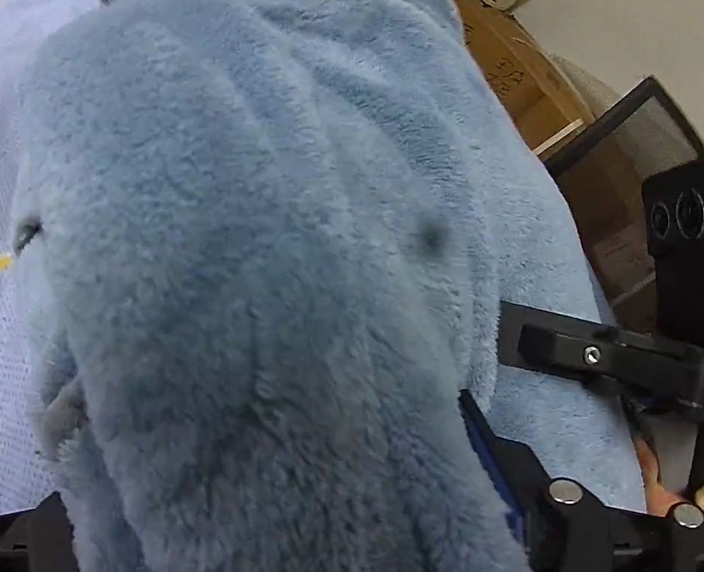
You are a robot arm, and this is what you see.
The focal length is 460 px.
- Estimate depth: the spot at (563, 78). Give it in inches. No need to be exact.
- ~44 in
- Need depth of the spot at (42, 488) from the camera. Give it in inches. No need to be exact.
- ~4 in
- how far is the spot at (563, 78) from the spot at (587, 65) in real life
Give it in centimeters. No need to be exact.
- ~12 cm
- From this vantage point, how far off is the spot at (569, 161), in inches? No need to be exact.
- ~28 in
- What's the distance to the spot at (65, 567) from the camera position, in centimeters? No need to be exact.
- ~5 cm
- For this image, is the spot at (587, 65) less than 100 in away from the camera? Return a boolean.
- true
